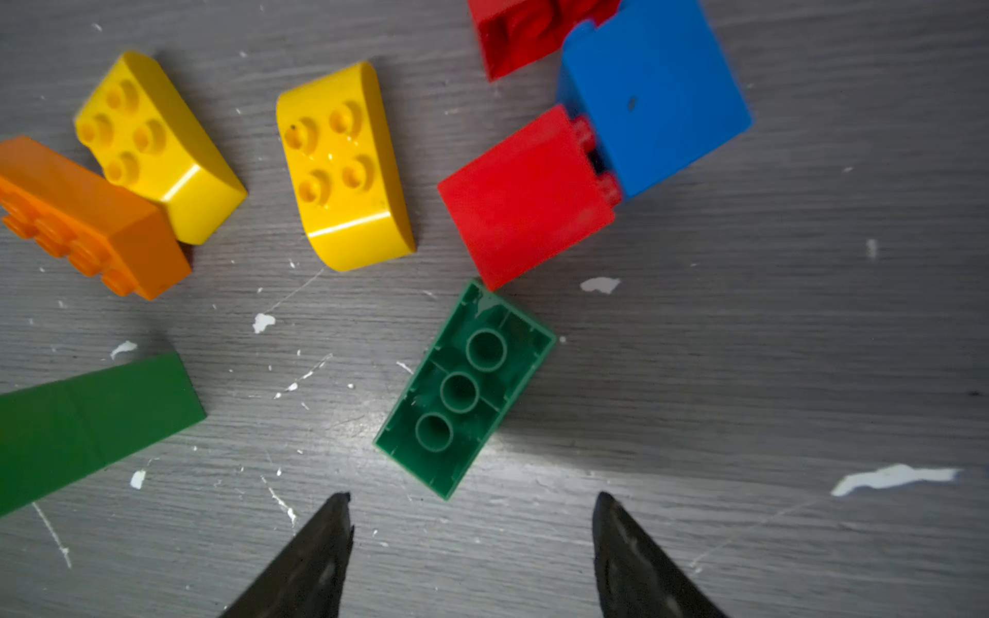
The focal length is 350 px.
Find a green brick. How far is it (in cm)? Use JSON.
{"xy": [492, 344], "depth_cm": 11.3}
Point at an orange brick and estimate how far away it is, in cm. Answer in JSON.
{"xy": [84, 217], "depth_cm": 11.7}
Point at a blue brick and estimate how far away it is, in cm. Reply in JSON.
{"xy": [647, 78], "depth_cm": 8.4}
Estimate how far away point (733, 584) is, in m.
0.127
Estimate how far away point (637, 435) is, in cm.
12.6
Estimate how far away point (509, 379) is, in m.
0.114
